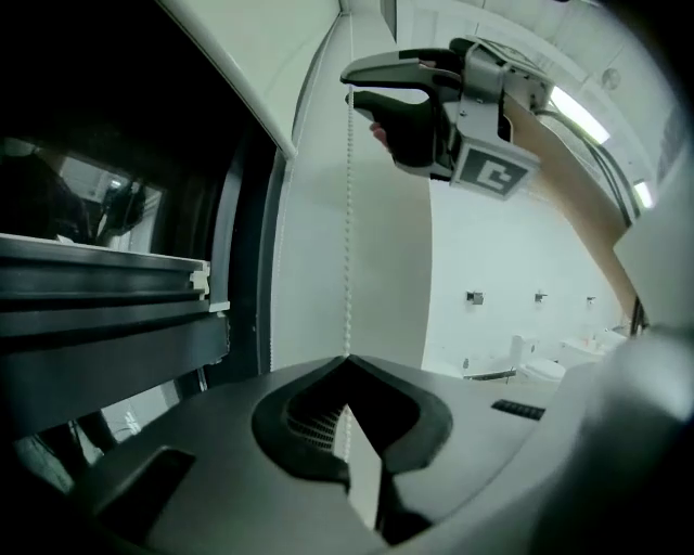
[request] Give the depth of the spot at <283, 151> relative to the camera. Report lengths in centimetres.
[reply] Close to 22.1 centimetres.
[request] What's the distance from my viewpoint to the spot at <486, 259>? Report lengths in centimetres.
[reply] That's 158.5 centimetres.
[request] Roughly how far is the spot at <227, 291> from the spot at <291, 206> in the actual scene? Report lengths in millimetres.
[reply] I'd say 169 millimetres.
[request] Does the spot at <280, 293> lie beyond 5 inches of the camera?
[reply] yep
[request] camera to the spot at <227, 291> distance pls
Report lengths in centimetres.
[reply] Around 20.9 centimetres.
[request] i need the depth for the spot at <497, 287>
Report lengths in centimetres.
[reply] I'd say 152.8 centimetres.
